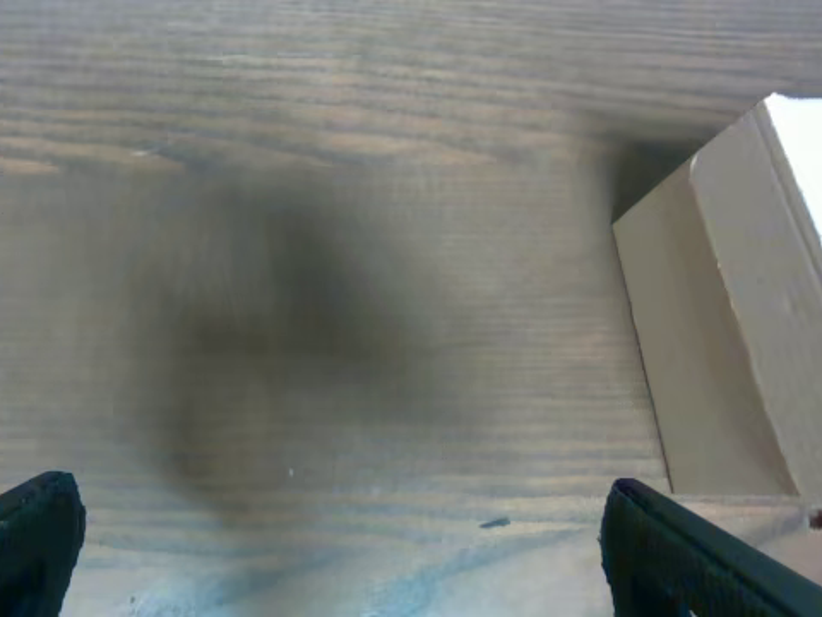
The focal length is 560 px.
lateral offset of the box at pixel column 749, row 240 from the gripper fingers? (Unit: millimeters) 149 mm right
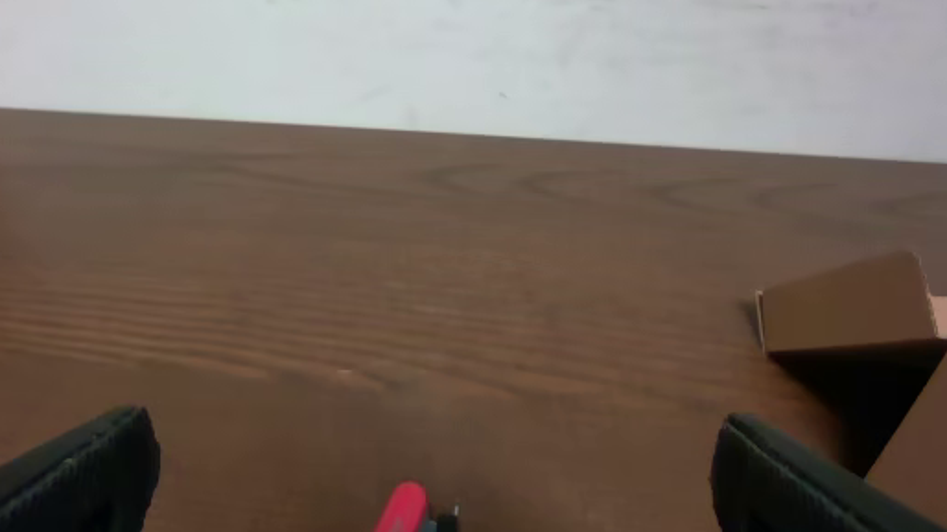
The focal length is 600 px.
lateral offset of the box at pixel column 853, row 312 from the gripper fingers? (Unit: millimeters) 203 mm right
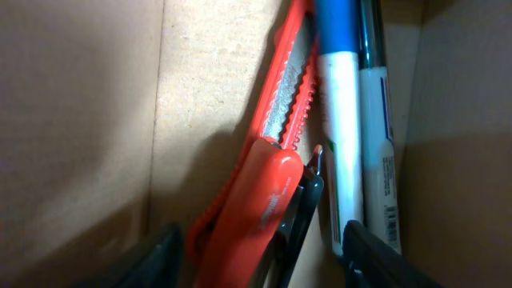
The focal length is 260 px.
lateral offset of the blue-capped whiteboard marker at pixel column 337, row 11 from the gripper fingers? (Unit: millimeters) 36 mm right
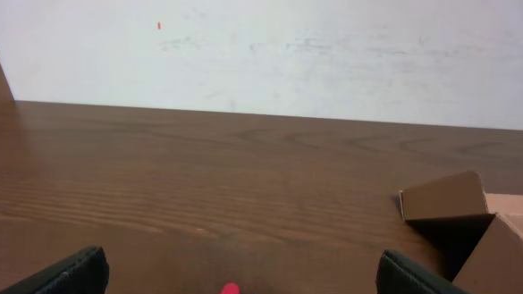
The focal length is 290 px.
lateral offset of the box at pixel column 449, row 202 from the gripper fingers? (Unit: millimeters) 205 mm right
